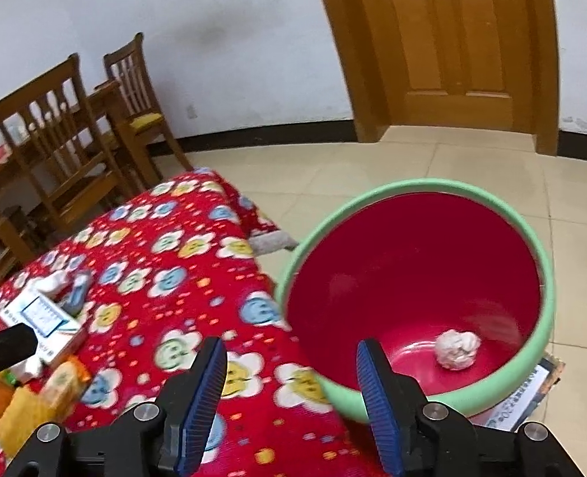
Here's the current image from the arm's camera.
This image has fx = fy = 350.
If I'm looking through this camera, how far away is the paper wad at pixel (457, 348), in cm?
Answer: 39cm
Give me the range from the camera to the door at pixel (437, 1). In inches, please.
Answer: 47in
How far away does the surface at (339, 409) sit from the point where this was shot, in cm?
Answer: 19cm
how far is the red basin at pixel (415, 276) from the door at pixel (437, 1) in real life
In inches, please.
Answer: 57in
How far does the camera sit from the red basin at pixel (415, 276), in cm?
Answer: 40cm
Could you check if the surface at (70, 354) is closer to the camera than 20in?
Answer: yep
